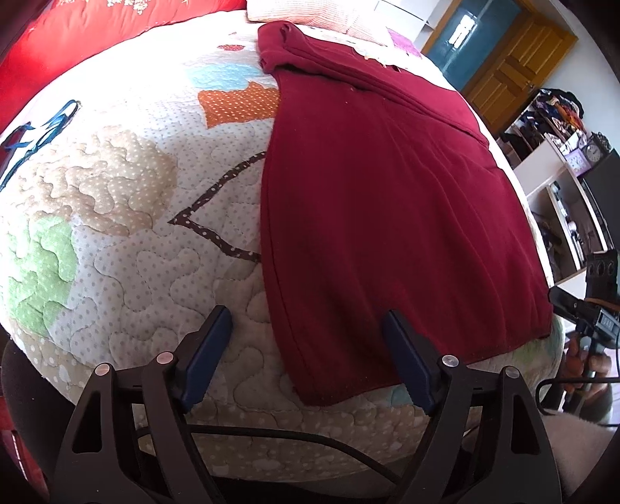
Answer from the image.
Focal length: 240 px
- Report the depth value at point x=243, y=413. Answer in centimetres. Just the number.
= 9.5
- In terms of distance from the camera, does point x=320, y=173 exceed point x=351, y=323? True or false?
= true
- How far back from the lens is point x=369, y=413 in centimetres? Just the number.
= 11.1
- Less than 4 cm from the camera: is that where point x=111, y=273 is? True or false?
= false
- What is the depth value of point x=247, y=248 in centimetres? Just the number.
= 13.0
